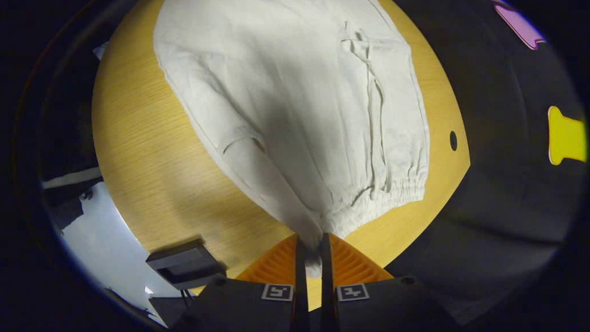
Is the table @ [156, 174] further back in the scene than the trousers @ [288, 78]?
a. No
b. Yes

a

